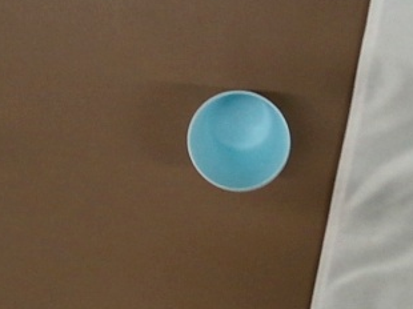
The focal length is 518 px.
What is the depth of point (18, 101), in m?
0.470
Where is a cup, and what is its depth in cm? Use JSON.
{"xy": [237, 140], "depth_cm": 46.3}
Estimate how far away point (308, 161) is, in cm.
46.9
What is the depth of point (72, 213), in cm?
49.7
